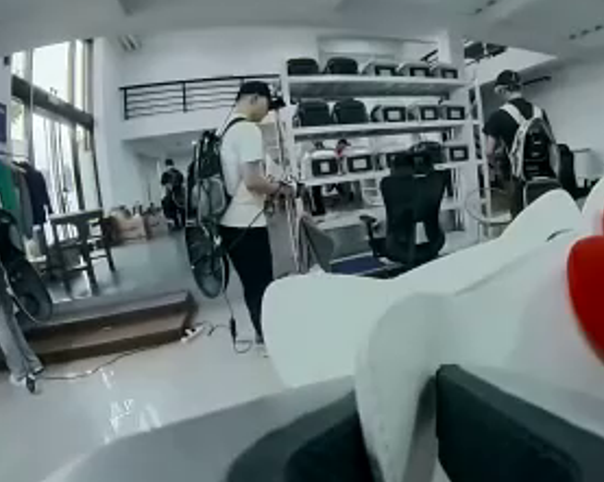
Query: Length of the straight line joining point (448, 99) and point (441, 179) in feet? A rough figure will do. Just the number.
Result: 6
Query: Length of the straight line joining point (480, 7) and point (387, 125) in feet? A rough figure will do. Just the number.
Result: 7
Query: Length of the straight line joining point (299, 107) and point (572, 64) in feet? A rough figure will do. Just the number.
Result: 16
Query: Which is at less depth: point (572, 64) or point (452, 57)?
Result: point (452, 57)
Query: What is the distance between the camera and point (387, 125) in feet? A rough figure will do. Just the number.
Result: 9
